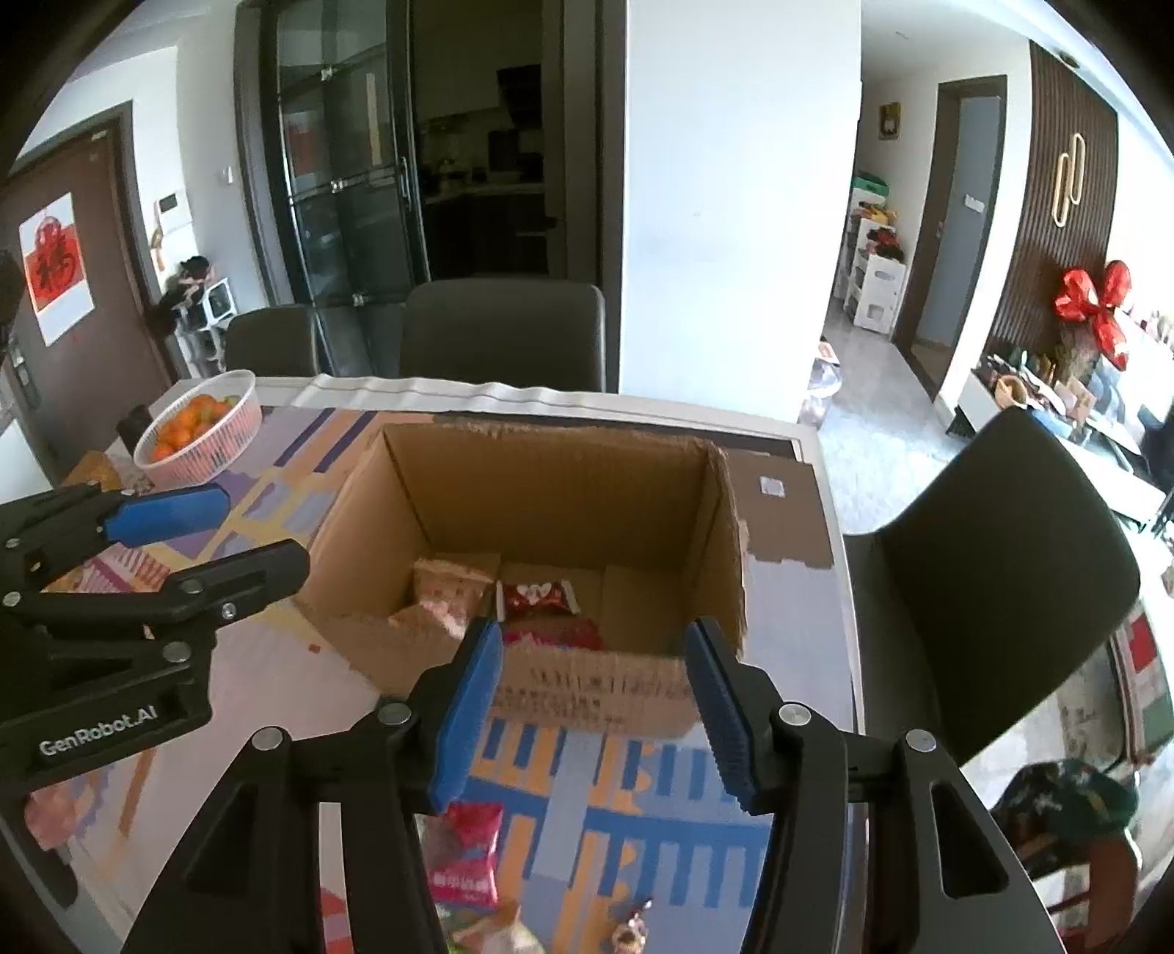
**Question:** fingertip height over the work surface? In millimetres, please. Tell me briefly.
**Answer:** The fingertips are 206 mm off the work surface.

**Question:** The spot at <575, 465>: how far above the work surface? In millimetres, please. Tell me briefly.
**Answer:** Relative to the work surface, the height of the spot at <575, 465> is 130 mm.

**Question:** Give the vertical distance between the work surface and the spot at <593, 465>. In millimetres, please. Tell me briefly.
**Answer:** Relative to the work surface, the height of the spot at <593, 465> is 131 mm.

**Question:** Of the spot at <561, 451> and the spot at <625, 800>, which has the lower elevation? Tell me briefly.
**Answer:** Of the spot at <561, 451> and the spot at <625, 800>, the spot at <625, 800> is lower.

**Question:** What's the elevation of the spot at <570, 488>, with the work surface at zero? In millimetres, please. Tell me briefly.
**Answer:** Relative to the work surface, the height of the spot at <570, 488> is 108 mm.

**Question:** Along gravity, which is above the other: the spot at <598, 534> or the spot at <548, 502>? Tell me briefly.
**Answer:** Of the spot at <598, 534> and the spot at <548, 502>, the spot at <548, 502> is higher.

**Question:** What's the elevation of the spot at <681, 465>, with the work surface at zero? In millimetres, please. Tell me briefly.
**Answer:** The spot at <681, 465> is 137 mm above the work surface.

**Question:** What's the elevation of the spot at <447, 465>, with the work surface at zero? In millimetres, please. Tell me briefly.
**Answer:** Relative to the work surface, the height of the spot at <447, 465> is 123 mm.

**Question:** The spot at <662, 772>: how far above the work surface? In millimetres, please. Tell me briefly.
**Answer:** Relative to the work surface, the height of the spot at <662, 772> is 0 mm.

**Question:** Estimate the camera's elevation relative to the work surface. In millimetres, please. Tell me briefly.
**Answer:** The lens's height over the work surface is 323 mm.

